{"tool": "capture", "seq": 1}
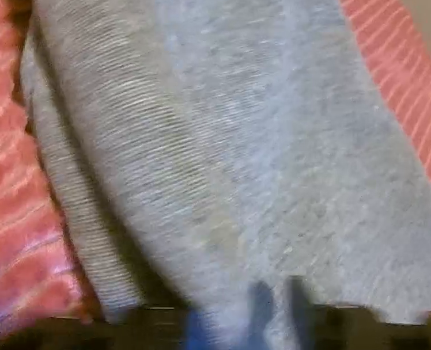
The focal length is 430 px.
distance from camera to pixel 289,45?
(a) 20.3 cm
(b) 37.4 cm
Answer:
(a)
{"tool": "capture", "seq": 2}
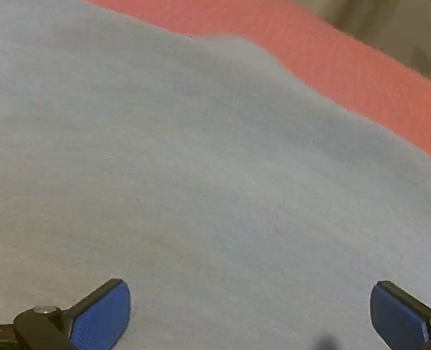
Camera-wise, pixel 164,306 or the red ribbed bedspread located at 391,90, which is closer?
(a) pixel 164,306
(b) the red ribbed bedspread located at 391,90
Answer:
(a)
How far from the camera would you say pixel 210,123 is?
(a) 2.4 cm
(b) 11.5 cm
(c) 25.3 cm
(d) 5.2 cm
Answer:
(c)
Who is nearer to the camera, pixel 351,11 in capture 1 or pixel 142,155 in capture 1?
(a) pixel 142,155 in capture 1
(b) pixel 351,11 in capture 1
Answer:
(a)
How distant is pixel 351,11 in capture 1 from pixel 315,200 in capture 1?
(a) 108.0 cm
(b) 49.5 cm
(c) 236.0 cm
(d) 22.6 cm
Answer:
(d)
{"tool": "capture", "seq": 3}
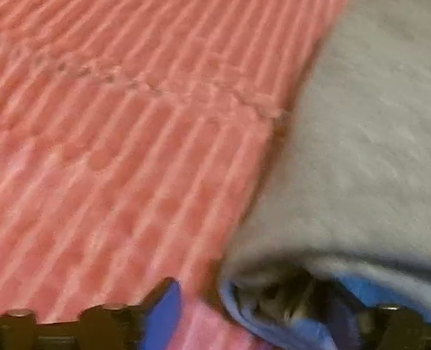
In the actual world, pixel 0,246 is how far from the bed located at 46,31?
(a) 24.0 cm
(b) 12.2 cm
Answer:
(b)
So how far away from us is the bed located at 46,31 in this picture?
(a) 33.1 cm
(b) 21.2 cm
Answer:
(b)
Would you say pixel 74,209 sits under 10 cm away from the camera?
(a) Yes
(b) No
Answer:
(b)
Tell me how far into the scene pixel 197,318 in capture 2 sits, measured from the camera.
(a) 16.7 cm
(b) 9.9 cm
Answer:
(a)
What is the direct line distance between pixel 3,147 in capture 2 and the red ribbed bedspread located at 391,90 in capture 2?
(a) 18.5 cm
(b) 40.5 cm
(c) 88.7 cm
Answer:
(b)
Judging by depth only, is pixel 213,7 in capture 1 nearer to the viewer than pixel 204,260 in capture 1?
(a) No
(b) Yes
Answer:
(a)
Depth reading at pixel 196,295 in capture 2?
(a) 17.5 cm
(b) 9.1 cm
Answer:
(a)
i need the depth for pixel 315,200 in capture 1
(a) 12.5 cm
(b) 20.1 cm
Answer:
(b)
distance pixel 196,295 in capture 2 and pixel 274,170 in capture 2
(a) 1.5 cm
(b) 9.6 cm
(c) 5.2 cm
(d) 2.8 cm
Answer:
(b)
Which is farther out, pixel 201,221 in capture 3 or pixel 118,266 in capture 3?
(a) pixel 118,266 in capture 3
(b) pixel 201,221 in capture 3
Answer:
(b)
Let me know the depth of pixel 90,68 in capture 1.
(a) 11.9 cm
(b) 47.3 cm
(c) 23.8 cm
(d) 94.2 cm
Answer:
(a)
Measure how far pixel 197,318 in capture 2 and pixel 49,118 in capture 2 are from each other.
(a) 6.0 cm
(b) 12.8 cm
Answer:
(b)
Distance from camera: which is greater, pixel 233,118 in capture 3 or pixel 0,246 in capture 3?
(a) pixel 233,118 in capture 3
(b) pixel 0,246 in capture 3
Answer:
(a)
